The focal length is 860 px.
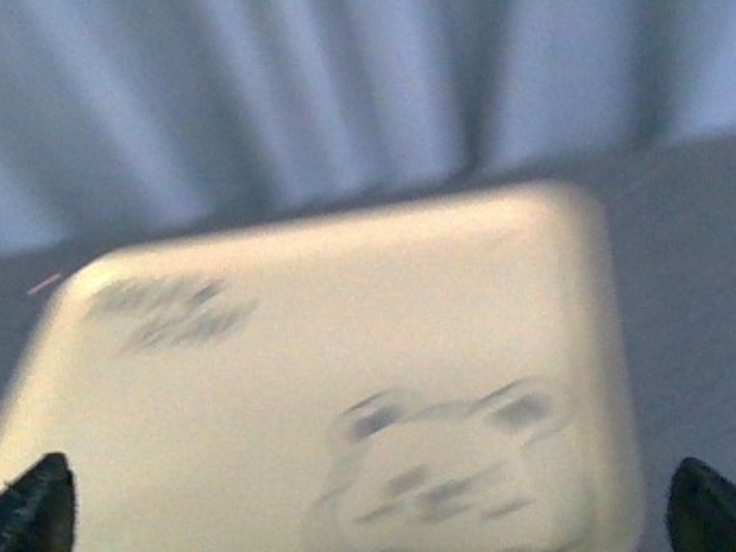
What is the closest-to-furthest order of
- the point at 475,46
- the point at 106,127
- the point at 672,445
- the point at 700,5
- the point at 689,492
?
the point at 689,492 → the point at 672,445 → the point at 700,5 → the point at 475,46 → the point at 106,127

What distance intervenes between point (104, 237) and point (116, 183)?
0.043m

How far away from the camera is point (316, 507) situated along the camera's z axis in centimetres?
36.0

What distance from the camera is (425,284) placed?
44.0 cm

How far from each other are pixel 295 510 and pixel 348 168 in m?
0.214

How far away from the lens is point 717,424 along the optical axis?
0.343 metres

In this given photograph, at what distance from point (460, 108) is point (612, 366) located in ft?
0.588

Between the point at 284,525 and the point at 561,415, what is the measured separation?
0.125 metres

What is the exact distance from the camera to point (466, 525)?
337mm

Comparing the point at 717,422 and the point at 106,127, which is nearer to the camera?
the point at 717,422

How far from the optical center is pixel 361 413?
0.390 m

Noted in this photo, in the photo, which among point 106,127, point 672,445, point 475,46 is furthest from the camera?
point 106,127

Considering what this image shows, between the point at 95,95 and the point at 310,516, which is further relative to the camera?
the point at 95,95

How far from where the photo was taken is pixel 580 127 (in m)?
0.488

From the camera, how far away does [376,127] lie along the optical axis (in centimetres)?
48.7

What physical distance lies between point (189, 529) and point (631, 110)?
0.321m

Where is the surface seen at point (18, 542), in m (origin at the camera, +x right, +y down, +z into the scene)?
(-0.034, 0.026, 0.079)

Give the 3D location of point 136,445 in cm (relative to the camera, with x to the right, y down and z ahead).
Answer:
(-11.5, 8.4, 41.4)

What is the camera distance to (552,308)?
0.406 meters

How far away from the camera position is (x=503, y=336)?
40.2 cm

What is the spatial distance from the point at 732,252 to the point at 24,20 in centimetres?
38.3

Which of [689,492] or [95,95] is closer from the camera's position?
[689,492]

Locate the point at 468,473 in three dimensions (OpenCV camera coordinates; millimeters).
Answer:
(41, 81, 353)
